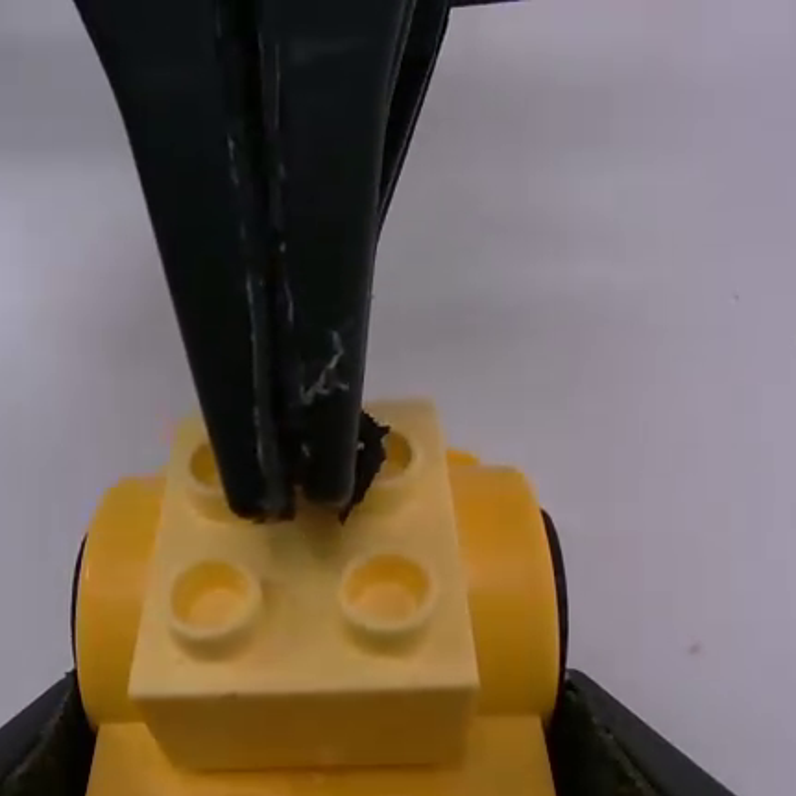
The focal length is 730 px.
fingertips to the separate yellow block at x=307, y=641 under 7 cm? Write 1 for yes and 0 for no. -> 1
